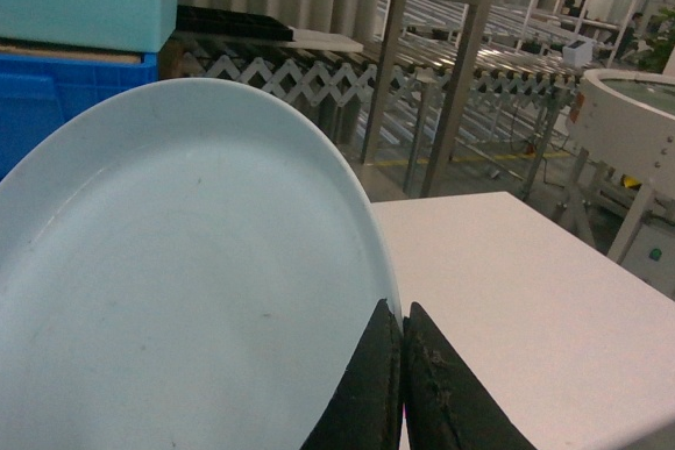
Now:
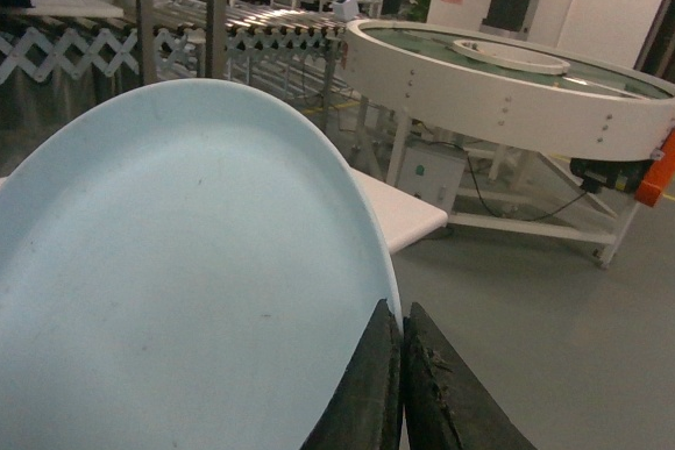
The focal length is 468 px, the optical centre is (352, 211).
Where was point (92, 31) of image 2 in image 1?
[336, 65]
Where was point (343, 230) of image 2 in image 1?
moved
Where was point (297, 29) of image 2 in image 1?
[524, 74]
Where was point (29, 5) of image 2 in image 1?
[291, 39]
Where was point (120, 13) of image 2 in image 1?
[360, 48]
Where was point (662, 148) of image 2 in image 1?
out of view
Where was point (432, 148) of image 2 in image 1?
out of view
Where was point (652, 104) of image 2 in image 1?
out of view
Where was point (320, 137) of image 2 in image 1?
moved
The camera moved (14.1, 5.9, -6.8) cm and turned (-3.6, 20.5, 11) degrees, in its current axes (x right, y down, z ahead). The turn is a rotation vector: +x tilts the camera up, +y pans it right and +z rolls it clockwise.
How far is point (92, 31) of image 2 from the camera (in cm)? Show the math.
Match in image 1: (336, 65)
Lens distortion: small
Without the rotation = (336, 65) rotated by (3.6, -20.5, -11) degrees = (122, 40)
Shift in x = 122 - 92 = 30 px
Pixels from centre = 122 - 352 = -230 px
Depth = (focal length * move right - pixels from centre * move ahead) / shift = (468 * 14.1 - (-230) * (-6.8)) / 30 = (6598.8 - 1564) / 30 = 5034.8 / 30 = 167.8 cm
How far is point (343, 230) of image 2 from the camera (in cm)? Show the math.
Match in image 1: it moved, so can't triangulate
Depth by eye: about 12.7 cm
